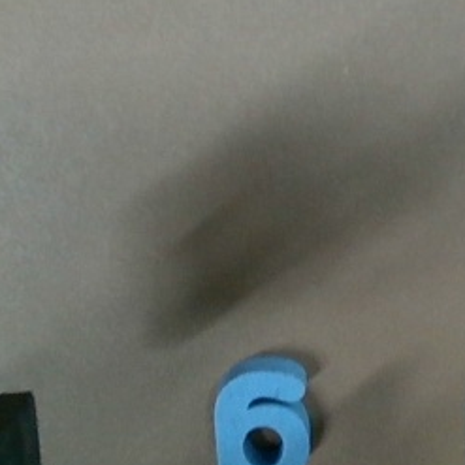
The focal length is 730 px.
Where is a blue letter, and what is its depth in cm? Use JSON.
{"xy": [262, 422], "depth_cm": 18.0}
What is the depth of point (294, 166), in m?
0.175
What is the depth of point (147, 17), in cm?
16.9
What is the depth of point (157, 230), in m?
0.179
